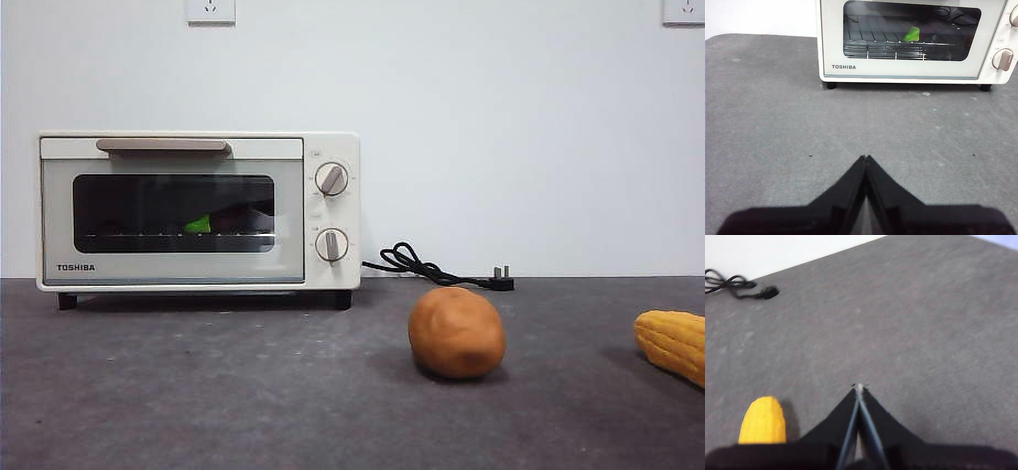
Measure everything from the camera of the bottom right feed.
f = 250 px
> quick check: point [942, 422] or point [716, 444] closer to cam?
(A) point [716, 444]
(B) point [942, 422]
(B) point [942, 422]
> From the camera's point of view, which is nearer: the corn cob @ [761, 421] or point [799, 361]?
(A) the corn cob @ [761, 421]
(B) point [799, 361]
(A) the corn cob @ [761, 421]
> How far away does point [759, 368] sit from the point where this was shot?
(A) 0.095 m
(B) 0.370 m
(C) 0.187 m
(B) 0.370 m
